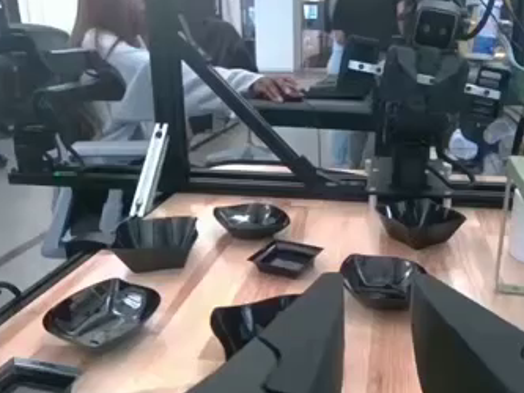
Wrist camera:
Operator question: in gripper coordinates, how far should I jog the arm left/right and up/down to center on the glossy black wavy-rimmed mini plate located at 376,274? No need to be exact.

Move the gripper 34mm right and 177mm down.

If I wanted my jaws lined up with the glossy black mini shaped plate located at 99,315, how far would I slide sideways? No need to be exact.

Around 202mm left.

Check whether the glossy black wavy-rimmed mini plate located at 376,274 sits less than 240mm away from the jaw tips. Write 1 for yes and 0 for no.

0

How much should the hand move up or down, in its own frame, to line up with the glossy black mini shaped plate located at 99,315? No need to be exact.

Looks like 177mm down.

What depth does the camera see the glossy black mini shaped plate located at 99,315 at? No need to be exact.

About 423mm from the camera.

